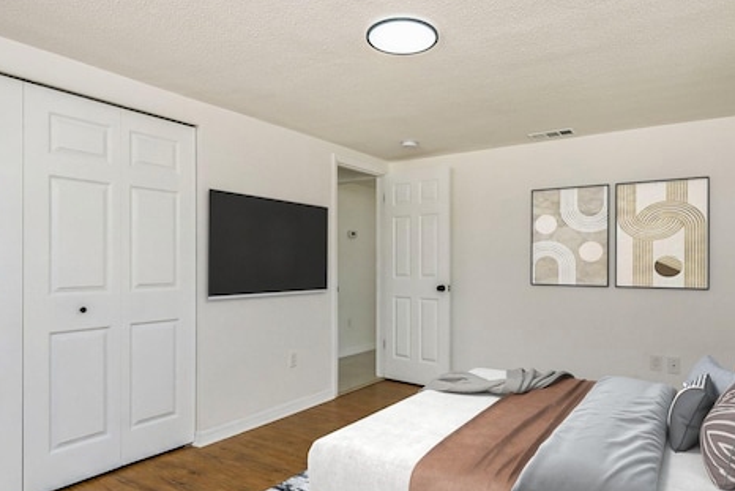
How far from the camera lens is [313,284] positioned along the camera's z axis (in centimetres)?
415

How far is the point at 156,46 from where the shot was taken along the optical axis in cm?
254

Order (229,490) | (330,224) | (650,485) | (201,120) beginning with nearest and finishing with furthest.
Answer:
(650,485)
(229,490)
(201,120)
(330,224)

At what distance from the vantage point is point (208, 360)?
3400mm

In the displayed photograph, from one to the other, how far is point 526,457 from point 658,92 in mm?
2494

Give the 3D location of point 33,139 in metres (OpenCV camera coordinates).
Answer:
(-1.71, -0.54, 2.65)

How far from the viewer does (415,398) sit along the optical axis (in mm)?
2433

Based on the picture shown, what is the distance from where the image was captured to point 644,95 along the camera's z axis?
9.73ft

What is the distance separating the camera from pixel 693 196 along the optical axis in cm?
347

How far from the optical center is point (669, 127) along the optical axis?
11.8ft

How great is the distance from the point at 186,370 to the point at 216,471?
2.39ft

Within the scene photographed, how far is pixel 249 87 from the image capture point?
10.1ft

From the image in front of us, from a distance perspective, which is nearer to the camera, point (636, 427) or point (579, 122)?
point (636, 427)

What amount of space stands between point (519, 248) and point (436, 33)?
8.33 ft

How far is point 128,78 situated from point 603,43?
2679 millimetres

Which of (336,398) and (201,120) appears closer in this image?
(201,120)

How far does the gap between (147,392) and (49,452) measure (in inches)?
22.1

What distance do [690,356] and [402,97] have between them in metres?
2.94

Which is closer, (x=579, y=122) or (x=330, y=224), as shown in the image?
(x=579, y=122)

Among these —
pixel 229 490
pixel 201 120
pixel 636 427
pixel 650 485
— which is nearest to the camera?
pixel 650 485

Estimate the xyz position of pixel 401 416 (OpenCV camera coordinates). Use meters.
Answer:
(0.16, 0.79, 2.15)

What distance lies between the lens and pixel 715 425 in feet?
4.88

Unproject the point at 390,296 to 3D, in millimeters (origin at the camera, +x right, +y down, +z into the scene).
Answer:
(257, 536, 4977)
